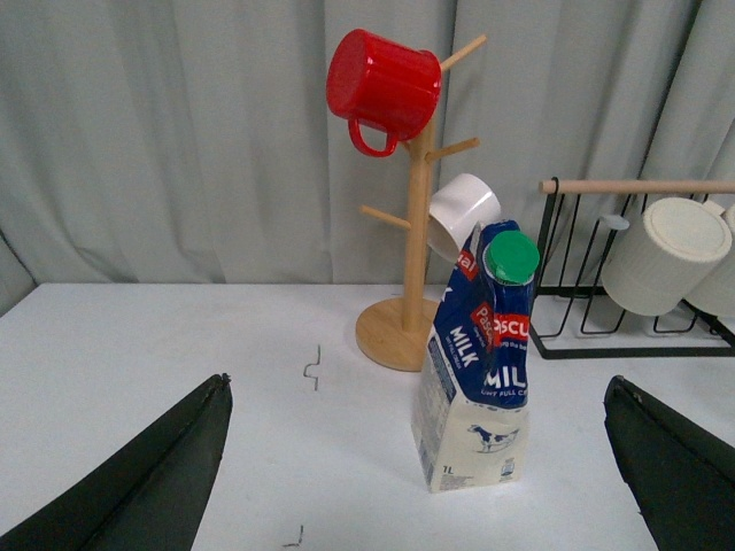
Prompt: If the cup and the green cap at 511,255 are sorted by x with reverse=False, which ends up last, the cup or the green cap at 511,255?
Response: the green cap

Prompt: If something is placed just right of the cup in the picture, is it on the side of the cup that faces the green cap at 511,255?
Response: yes

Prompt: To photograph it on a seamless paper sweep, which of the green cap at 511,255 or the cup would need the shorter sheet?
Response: the green cap

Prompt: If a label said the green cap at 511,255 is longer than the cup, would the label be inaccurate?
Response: yes

